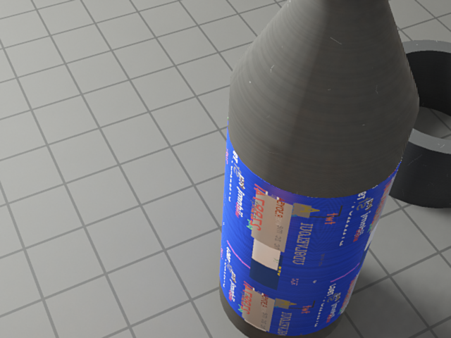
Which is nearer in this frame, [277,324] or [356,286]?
[277,324]

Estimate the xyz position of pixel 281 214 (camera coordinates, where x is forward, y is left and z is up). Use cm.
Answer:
(24.0, -2.1, -1.7)

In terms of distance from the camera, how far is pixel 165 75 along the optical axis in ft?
1.473

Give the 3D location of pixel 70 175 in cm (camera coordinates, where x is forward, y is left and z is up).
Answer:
(38.9, 9.3, -0.4)

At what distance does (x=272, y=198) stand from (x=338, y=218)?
2.6cm

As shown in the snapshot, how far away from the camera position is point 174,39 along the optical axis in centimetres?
47.4

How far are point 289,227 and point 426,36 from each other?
30.0 centimetres

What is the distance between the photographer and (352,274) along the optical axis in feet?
0.935

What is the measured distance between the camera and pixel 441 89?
0.422m

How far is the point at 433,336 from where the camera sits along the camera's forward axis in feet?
1.082

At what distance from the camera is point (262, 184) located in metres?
0.234

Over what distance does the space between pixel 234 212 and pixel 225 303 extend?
8.2 cm

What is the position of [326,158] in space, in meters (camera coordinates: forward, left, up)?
(0.212, -0.033, 0.003)

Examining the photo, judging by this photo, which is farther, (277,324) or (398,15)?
(398,15)

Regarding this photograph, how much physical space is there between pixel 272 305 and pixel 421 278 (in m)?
0.104

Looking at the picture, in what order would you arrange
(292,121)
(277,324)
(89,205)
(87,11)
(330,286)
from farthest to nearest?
(87,11) > (89,205) > (277,324) > (330,286) > (292,121)

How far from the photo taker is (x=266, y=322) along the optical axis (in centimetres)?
30.5

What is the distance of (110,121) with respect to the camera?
419mm

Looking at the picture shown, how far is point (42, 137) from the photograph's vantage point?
40.8cm

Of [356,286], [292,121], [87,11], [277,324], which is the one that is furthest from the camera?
[87,11]

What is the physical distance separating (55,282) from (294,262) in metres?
0.145

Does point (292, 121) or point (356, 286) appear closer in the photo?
point (292, 121)

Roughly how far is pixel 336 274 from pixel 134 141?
18.1cm
